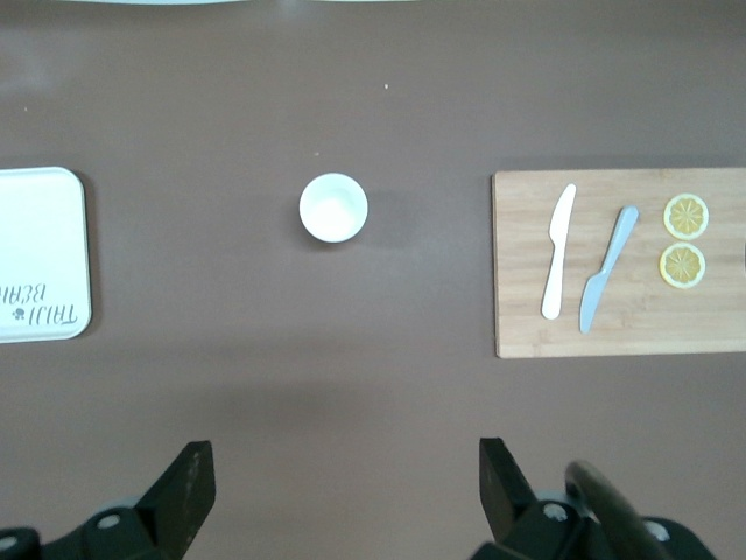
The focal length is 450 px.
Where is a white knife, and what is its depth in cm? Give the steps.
Pixel: (561, 218)
Opposite edges: (548, 319), (565, 188)
Apparent span = sqrt((565 - 548)^2 + (319 - 188)^2) = 132 px
Real span: about 16.8 cm
Depth = focal length * real span / apparent span = 450 * 16.8 / 132 = 57.3 cm
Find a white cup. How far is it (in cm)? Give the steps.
Pixel: (332, 201)
Opposite edges: (333, 173), (333, 242)
Apparent span = 242 - 173 = 69 px
Real span: about 8.4 cm
Depth = focal length * real span / apparent span = 450 * 8.4 / 69 = 54.8 cm
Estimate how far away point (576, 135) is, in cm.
59.0
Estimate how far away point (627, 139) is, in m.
0.59
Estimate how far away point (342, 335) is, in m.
0.59
